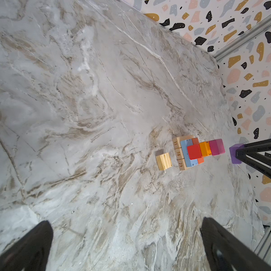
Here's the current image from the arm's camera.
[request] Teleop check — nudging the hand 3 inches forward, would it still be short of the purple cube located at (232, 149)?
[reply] Yes
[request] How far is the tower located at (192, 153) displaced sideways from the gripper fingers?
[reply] Right: 5.9 inches
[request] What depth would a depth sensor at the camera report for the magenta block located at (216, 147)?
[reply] Around 12.6 inches
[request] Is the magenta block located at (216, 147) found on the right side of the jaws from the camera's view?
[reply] Yes
